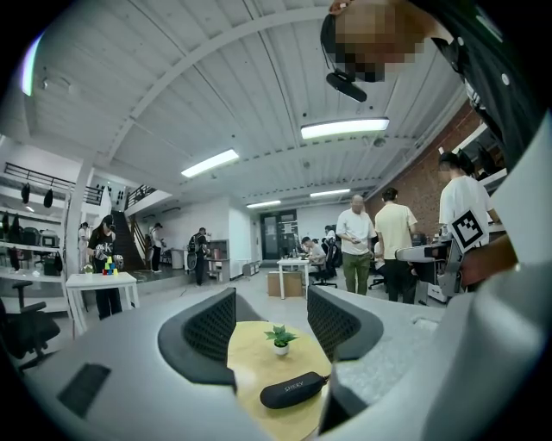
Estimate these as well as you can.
Distance of point (x=357, y=201) from camera < 10 feet? Yes
How far is point (x=286, y=259) to point (x=176, y=212), in feet? 15.4
How much further away from here is point (x=176, y=212) than point (x=319, y=150), in feet? 7.1
